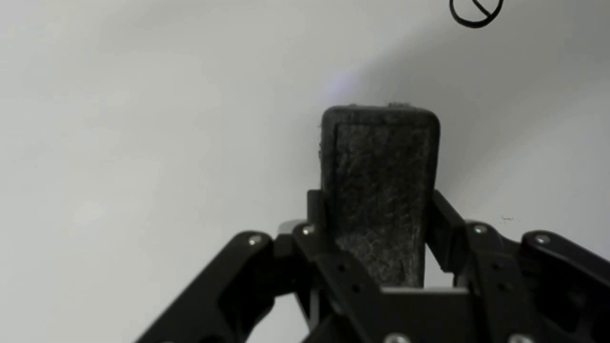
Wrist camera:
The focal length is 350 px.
the duster located at (381,166) camera range = 14.5cm
point (147,113) camera range = 24.1cm
point (502,52) camera range = 24.4cm
point (8,105) camera range = 23.6cm
